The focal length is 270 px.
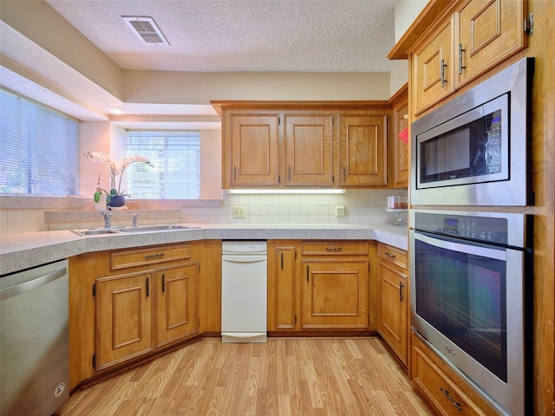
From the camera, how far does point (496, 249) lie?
0.95 meters

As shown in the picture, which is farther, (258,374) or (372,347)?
(372,347)

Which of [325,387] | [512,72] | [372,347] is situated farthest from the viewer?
[372,347]

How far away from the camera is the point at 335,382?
5.61ft

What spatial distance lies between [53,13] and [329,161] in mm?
2256

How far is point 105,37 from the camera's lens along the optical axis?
2027mm

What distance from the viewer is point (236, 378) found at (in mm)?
1763

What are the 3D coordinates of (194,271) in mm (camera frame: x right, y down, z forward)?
(-674, 519, 2195)

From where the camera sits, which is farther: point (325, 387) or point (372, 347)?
point (372, 347)

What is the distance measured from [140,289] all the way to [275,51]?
83.7 inches

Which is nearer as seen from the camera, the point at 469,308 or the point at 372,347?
the point at 469,308

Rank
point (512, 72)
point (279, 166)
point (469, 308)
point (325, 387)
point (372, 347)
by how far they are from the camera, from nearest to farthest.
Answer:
point (512, 72)
point (469, 308)
point (325, 387)
point (372, 347)
point (279, 166)

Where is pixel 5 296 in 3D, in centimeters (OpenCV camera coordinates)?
(-115, 38, 114)

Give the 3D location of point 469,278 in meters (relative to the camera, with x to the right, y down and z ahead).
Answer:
(0.80, 0.29, 1.12)

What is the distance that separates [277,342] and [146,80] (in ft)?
8.64

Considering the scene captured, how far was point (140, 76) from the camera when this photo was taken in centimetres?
252

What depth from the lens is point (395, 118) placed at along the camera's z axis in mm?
2480

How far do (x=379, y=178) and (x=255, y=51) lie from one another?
5.17 feet

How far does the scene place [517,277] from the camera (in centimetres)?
87

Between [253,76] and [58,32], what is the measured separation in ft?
4.79

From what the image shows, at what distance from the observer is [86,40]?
202 cm

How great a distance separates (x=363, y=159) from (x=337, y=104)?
1.89 ft

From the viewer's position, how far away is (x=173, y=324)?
2061 millimetres
